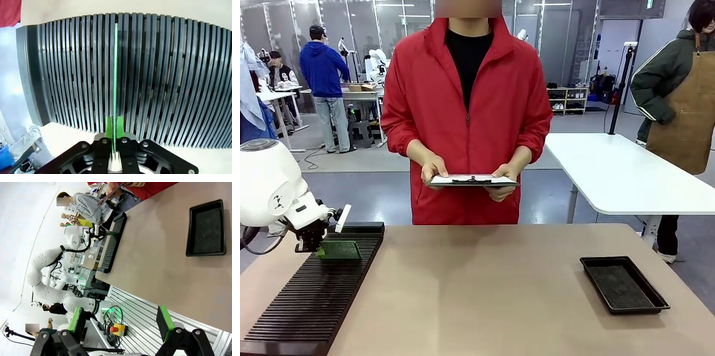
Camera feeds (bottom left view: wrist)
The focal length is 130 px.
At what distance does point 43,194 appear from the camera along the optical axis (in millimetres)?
4048

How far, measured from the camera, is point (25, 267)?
14.174ft

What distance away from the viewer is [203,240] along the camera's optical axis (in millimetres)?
331

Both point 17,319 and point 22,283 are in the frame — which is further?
point 22,283

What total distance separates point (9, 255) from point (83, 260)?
11.839 ft

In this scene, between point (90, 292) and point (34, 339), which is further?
point (90, 292)

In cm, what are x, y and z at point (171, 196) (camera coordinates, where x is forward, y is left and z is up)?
(53.1, -27.3, 37.5)

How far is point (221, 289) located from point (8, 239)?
5803 millimetres

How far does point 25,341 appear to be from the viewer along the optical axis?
8.183 ft

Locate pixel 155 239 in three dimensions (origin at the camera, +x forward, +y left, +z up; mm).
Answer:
(575, -179, 150)

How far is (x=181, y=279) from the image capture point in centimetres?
39.3

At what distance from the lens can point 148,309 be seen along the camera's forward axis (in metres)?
0.700

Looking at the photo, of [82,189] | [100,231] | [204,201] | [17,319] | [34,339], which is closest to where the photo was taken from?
[204,201]

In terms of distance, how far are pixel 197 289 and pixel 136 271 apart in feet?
1.148

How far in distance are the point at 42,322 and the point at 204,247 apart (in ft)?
15.650

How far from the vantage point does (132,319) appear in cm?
78.5

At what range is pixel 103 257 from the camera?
1069 mm

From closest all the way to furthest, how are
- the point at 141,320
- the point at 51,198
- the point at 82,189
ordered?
the point at 141,320 < the point at 51,198 < the point at 82,189

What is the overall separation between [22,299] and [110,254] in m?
5.424

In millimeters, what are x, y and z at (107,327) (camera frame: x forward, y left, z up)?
(964, 72, -436)

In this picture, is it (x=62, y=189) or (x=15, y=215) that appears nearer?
(x=15, y=215)

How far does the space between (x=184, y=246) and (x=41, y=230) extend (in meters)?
5.350

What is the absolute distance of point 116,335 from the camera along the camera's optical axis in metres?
0.869
